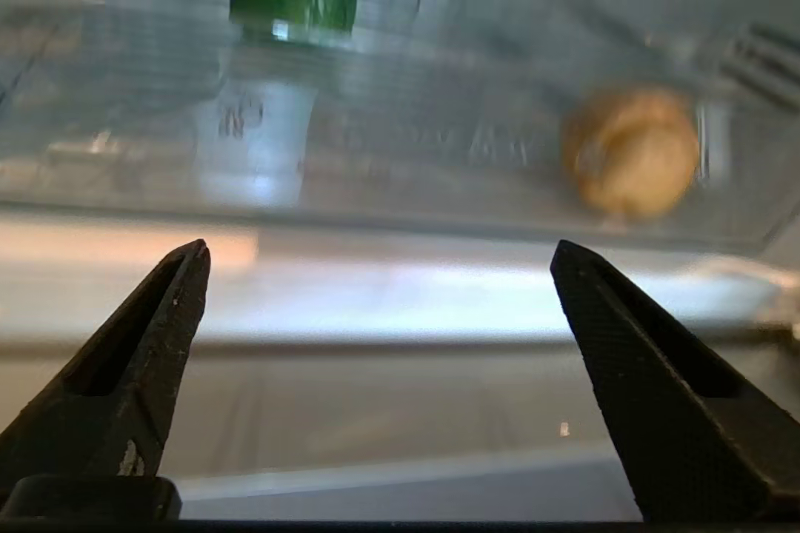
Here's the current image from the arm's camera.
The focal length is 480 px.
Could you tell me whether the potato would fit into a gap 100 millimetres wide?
Yes
